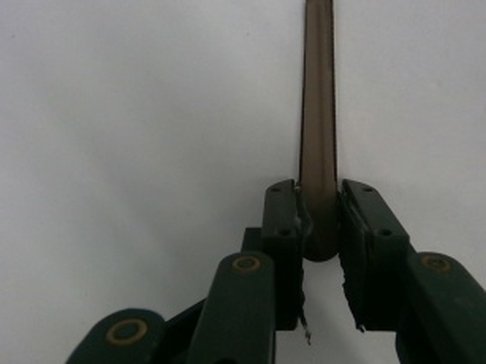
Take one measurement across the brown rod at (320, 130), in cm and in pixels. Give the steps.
Physical span ≈ 1.0 cm
Edge pixels: (301, 130), (334, 130)
Apparent span = 334 - 301 = 33 px
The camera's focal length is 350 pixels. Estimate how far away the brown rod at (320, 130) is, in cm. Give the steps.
Depth = focal length × physical span / apparent span = 350 × 1.0 / 33 = 10.6 cm
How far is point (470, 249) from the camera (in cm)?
11.2
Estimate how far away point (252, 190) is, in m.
0.113
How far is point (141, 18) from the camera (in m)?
0.107
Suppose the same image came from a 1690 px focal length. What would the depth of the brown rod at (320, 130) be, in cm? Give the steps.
Depth = focal length × physical span / apparent span = 1690 × 1.0 / 33 = 51.2 cm
